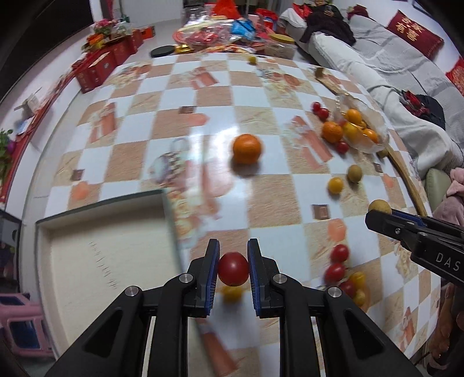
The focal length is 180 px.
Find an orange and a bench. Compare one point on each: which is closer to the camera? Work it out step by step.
Orange: at (246, 148), depth ≈ 19.6 cm
Bench: at (202, 139), depth ≈ 23.4 cm
Comparison: 19.6 < 23.4
Closer: orange
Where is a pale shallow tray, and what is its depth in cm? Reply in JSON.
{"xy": [101, 255], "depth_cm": 15.6}
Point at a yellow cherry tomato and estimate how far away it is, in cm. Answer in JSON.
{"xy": [335, 184], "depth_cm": 20.3}
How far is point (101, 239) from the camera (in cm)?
16.3
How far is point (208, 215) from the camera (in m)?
0.19
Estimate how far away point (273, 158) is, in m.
0.23
